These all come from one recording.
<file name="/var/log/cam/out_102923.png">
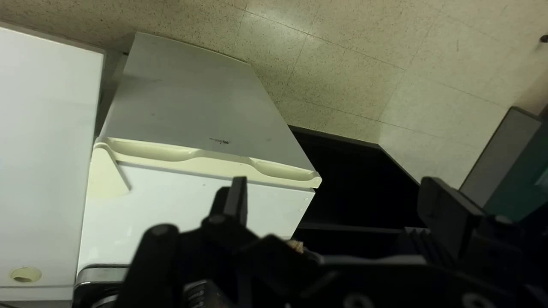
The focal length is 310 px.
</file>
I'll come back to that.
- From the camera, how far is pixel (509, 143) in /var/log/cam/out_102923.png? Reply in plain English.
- The range from the camera to pixel (509, 143) in /var/log/cam/out_102923.png is 1.90 m.
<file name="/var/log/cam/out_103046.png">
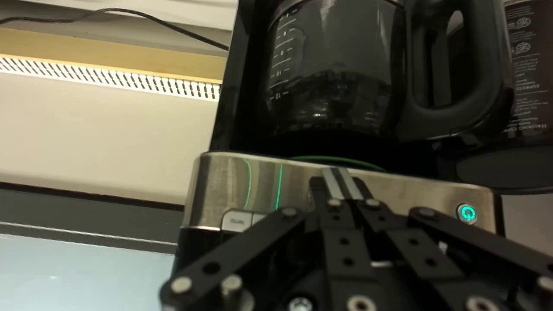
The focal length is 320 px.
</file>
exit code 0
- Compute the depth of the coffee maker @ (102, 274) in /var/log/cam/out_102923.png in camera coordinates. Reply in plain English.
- The coffee maker @ (102, 274) in /var/log/cam/out_102923.png sits 0.66 m from the camera.
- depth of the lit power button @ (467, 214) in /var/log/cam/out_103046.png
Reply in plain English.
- The distance from the camera to the lit power button @ (467, 214) in /var/log/cam/out_103046.png is 0.18 m.
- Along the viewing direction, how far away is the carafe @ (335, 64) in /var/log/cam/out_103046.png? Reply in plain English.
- The z-distance from the camera to the carafe @ (335, 64) in /var/log/cam/out_103046.png is 0.24 m.
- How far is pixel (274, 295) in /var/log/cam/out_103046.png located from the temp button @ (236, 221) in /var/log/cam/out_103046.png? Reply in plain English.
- The distance separating pixel (274, 295) in /var/log/cam/out_103046.png and the temp button @ (236, 221) in /var/log/cam/out_103046.png is roughly 0.07 m.
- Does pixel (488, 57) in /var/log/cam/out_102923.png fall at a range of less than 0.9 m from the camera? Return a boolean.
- false
